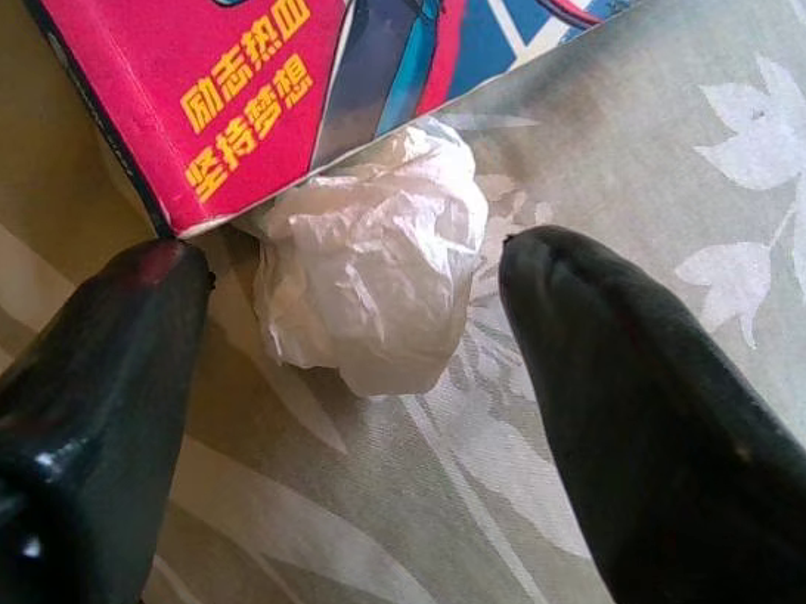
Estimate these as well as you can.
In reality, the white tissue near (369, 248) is four centimetres wide.
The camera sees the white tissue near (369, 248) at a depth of nine centimetres.
